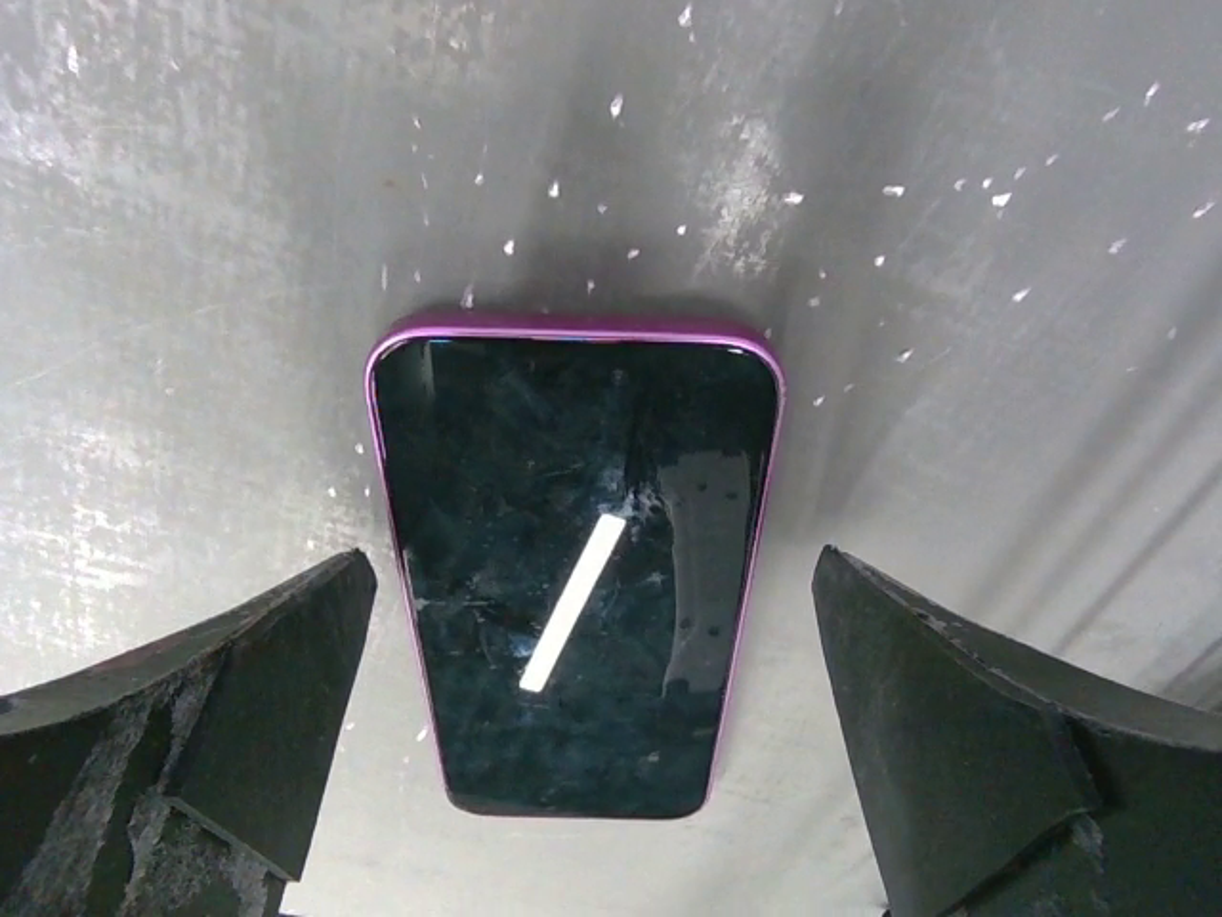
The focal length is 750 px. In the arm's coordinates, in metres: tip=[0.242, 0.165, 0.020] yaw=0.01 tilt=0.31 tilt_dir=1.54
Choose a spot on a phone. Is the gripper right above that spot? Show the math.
Phone: pixel (575, 562)
Where the gripper would land: (592, 566)
Error right in the image ≈ -0.004 m
Error up in the image ≈ 0.001 m
Image right, in the arm's axes = (cos(yaw), sin(yaw)) = (cos(0.01), sin(0.01)) = (1.000, 0.010)
Image up, in the arm's axes = (-sin(yaw), cos(yaw)) = (-0.010, 1.000)
Move = error right * image right + error up * image up = -0.004 * (1.000, 0.010) + 0.001 * (-0.010, 1.000) = (-0.004, 0.001) m
Target = tip + move = (0.242, 0.165) + (-0.004, 0.001) = (0.238, 0.166) m
Distance to move = sqrt((-0.004)^2 + 0.001^2) = 0.004 m
Lined up (within 0.02 m)? 0.004 < 0.02, so yes
